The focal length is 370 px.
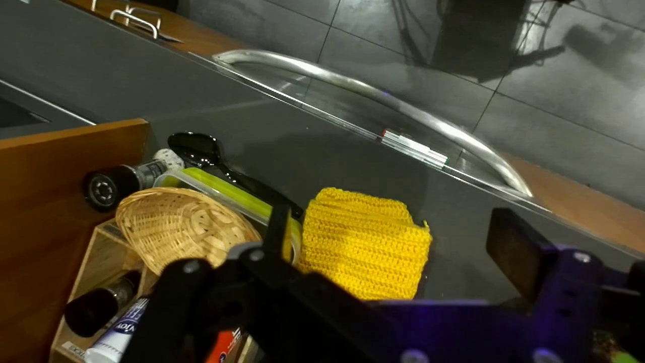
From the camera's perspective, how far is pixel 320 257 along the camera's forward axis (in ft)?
1.71

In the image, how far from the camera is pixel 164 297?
9.5 cm

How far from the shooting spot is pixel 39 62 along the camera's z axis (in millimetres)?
626

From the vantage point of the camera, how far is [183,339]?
0.08m

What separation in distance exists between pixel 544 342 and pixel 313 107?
485mm

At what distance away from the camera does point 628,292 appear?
4.33 inches

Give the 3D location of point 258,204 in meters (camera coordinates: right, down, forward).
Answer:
(-0.094, 0.032, 0.536)

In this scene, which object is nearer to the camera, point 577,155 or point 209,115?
point 209,115

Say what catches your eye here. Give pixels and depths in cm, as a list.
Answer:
- black spoon (199, 149): 55.6 cm

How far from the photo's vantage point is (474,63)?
120.7 centimetres

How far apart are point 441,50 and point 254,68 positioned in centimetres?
84.8

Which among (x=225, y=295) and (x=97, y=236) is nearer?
(x=225, y=295)

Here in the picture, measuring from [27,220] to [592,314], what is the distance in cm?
59.6

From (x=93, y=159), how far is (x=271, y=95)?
275 millimetres

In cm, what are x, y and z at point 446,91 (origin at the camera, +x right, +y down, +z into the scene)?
(41.8, -31.0, 125.0)

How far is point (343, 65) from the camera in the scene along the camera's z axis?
1.33m

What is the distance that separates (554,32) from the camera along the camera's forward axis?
112.9cm

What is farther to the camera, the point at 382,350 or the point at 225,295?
the point at 225,295
